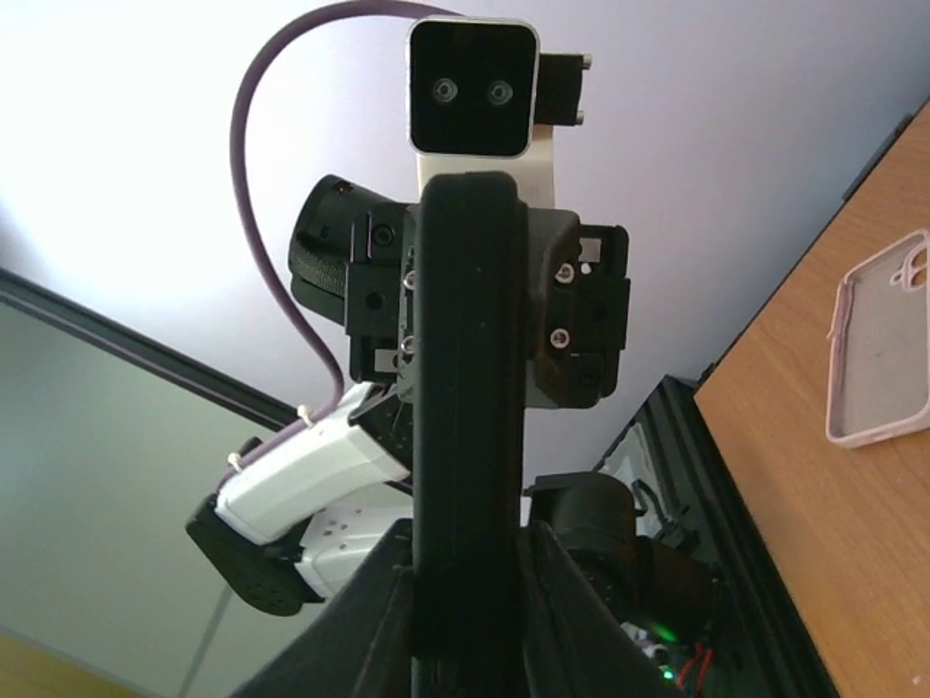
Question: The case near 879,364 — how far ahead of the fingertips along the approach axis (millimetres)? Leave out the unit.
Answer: 258

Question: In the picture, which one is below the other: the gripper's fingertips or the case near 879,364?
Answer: the gripper's fingertips

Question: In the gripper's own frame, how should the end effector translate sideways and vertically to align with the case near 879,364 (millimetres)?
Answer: right: 270, down: 110

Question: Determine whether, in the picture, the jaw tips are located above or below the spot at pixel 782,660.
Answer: above

